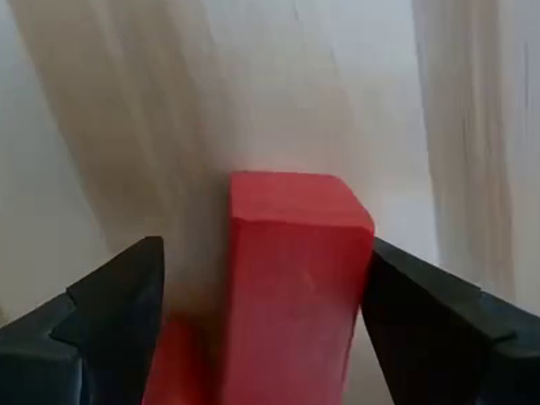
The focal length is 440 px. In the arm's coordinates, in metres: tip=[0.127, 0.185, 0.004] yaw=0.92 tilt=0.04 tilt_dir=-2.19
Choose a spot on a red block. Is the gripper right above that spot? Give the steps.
Red block: at (297, 276)
Spot straight below the gripper: (259, 254)
Offset right in the picture ≈ 0.007 m
Offset up in the picture ≈ 0.005 m, after correcting for the viewing angle (in raw pixels, the point is below the landing spot)
Picture right, in the arm's axes = (cos(yaw), sin(yaw)) = (cos(0.92), sin(0.92)) = (0.606, 0.796)
Picture up, in the arm's axes = (-sin(yaw), cos(yaw)) = (-0.796, 0.606)
Move = offset right × picture right + offset up × picture up = 0.007 × (0.606, 0.796) + 0.005 × (-0.796, 0.606) = (0.000, 0.009) m
Target = tip + move = (0.127, 0.185) + (0.000, 0.009) = (0.127, 0.194) m
Length of the move = √(0.000² + 0.009²) = 0.009 m
Lined up (within 0.02 m)? 0.009 < 0.02, so yes
